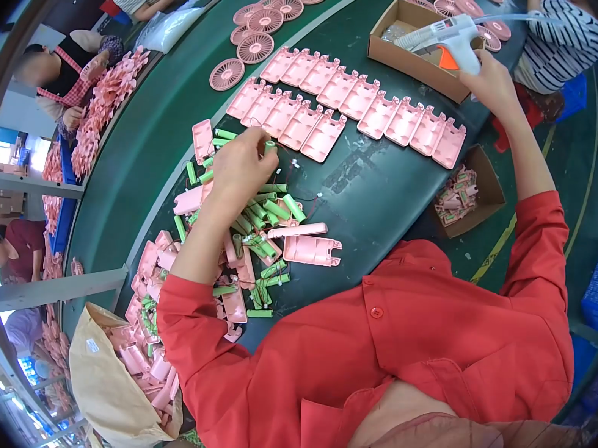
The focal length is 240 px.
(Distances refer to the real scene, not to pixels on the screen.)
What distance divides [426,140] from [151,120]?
67.8 centimetres

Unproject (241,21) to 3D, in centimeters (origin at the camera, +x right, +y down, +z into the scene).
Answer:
(-16.2, -54.3, 43.8)

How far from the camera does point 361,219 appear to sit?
1.243 feet

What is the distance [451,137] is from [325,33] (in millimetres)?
350

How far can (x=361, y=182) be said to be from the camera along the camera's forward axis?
378mm

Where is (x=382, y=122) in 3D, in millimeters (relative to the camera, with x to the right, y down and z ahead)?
(143, -176, 362)

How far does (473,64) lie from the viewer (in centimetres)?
22.7

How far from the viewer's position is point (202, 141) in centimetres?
43.4

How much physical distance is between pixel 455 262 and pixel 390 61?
3.432 ft

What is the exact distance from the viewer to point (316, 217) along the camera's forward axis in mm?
391

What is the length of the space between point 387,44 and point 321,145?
23.7cm

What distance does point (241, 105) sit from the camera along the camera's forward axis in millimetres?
417

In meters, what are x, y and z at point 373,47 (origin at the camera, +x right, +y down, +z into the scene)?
(0.135, -0.330, 0.328)

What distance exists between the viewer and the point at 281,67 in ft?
1.319

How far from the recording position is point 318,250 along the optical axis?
38.3 centimetres

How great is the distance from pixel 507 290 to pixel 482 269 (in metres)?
1.041

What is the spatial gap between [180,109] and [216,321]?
0.506m

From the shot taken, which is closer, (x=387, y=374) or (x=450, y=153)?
(x=387, y=374)

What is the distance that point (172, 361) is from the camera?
22.6cm
